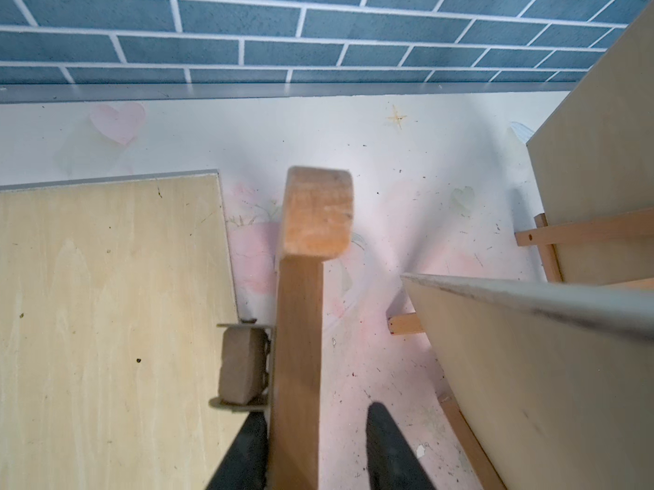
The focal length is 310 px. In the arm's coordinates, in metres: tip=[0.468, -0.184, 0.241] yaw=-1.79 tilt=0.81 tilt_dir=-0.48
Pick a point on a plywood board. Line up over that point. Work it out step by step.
Plywood board: at (56, 297)
Going straight down, the gripper lands at: (257, 361)
Error right in the image ≈ -0.178 m
Error up in the image ≈ 0.054 m
Image right, in the arm's axes = (cos(yaw), sin(yaw)) = (cos(-1.79), sin(-1.79)) = (-0.217, -0.976)
Image up, in the arm's axes = (-sin(yaw), cos(yaw)) = (0.976, -0.217)
Move = error right · image right + error up · image up = -0.178 · (-0.217, -0.976) + 0.054 · (0.976, -0.217) = (0.091, 0.162) m
Target = tip + move = (0.468, -0.184) + (0.091, 0.162) = (0.559, -0.022) m
Distance to move = √(0.091² + 0.162²) = 0.186 m
Lined up already (within 0.02 m)? 0.186 ≥ 0.02, so no
